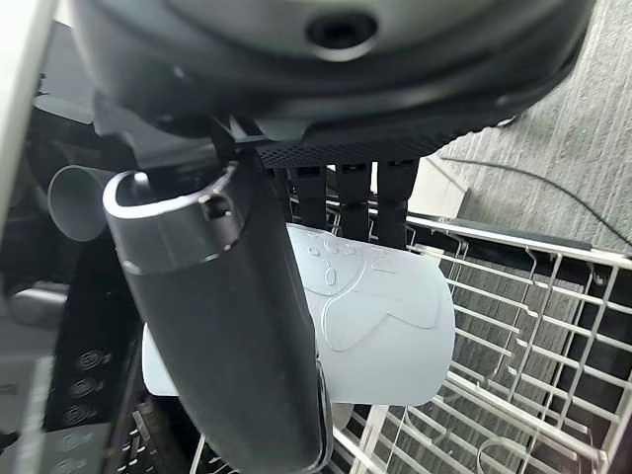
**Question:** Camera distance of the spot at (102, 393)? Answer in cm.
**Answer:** ~25.2 centimeters.

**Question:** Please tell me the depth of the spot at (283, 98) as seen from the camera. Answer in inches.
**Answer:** ~1.9 inches.

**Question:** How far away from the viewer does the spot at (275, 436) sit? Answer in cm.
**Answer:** ~7.8 centimeters.

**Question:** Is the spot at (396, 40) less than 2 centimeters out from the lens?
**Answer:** No.

